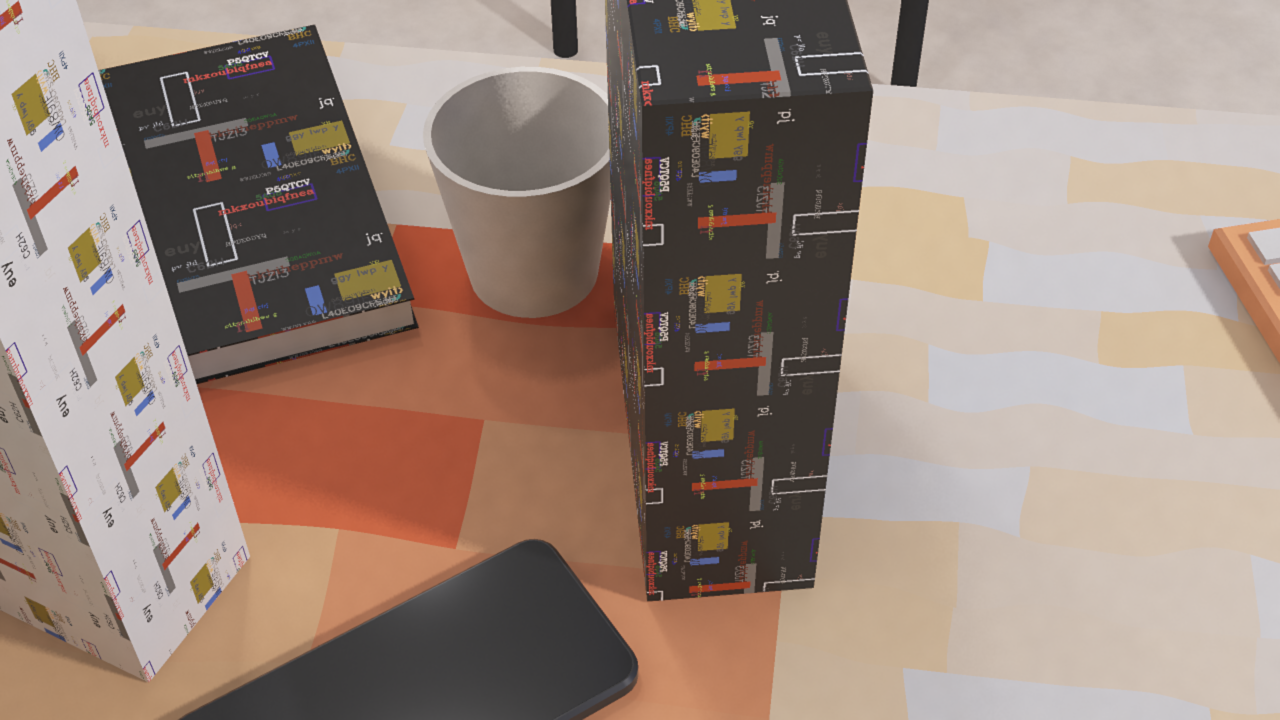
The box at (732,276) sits 18 inches from the camera.
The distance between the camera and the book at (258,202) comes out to 27 inches.
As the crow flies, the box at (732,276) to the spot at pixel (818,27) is 3 inches.
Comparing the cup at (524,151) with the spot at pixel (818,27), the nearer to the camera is the spot at pixel (818,27).
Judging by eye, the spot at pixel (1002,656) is 22 inches from the camera.
